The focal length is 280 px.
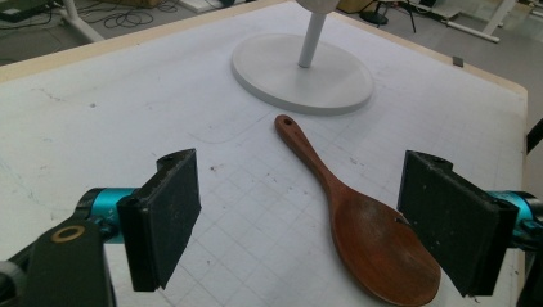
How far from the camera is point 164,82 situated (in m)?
0.343

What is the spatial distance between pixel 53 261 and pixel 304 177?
0.231 m

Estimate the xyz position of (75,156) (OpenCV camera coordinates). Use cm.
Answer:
(-17.5, 0.2, 24.7)

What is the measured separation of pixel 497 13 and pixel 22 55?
3.757m

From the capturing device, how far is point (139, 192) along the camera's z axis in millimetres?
69

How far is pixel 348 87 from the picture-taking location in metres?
0.382

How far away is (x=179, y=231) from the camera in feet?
0.264

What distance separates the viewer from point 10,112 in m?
0.272

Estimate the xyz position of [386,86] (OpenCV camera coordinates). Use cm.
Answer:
(17.6, -10.2, 42.5)

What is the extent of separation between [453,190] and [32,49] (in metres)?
1.956

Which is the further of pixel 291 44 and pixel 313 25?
pixel 291 44

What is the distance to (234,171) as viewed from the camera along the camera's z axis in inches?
10.32

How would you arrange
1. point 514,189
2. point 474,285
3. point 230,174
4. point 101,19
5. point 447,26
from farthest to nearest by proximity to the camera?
point 447,26, point 101,19, point 514,189, point 230,174, point 474,285

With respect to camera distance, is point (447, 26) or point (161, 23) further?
point (447, 26)

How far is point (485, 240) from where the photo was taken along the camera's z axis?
2.57 inches

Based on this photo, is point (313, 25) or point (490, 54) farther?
point (490, 54)

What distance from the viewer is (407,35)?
7.839 ft

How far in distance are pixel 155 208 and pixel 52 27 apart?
83.85 inches

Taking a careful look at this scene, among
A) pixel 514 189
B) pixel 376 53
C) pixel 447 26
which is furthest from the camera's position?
pixel 447 26

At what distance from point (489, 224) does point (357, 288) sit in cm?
16.2

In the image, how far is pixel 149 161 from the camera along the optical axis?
10.07 inches

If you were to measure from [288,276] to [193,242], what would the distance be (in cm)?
7.5

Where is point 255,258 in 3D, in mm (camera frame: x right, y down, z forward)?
(-12, 78, 207)
